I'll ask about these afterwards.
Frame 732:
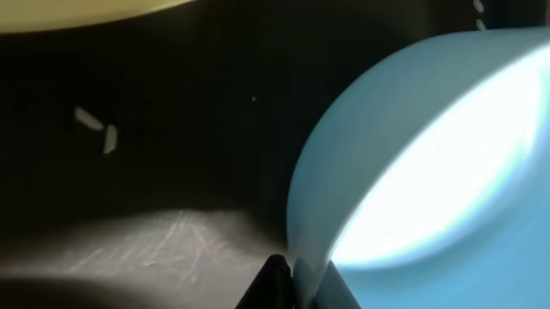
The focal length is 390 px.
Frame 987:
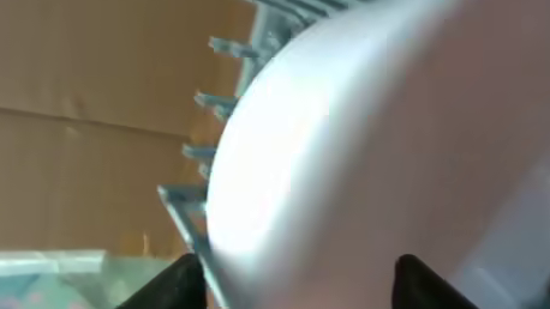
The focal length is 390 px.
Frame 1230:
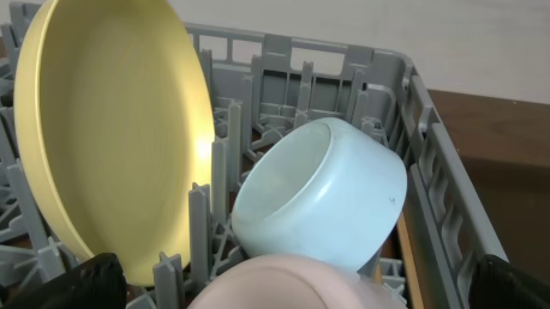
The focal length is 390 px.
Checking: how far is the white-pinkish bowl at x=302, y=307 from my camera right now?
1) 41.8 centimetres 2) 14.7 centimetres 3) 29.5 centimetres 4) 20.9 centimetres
2
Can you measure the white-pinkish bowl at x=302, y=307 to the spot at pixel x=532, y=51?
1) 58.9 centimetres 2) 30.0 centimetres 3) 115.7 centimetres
1
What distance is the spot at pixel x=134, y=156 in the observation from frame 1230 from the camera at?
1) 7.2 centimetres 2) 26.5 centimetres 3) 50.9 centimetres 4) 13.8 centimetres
2
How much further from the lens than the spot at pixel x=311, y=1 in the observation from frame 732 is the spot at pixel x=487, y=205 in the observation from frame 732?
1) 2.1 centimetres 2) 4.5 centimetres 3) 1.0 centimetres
2
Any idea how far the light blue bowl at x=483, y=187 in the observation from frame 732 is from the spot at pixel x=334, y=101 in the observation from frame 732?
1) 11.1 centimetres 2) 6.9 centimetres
2
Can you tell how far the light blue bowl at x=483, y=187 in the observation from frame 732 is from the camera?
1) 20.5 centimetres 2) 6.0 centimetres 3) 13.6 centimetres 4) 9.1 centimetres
3
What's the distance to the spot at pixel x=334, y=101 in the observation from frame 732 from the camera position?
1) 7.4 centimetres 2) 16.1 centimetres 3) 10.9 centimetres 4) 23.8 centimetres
3
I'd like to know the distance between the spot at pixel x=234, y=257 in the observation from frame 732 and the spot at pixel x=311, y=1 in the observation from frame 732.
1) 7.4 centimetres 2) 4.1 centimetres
1
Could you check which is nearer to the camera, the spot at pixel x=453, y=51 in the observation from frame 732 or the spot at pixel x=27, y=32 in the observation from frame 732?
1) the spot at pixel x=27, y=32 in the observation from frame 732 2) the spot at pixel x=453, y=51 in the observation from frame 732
1
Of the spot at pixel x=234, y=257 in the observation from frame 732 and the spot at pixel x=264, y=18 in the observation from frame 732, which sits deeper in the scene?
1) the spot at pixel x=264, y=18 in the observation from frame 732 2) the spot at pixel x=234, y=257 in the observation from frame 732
2
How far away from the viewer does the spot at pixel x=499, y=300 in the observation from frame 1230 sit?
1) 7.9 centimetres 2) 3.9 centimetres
1
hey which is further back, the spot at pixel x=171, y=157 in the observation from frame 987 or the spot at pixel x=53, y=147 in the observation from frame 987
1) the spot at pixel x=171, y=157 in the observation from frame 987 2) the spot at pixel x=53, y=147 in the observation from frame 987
1
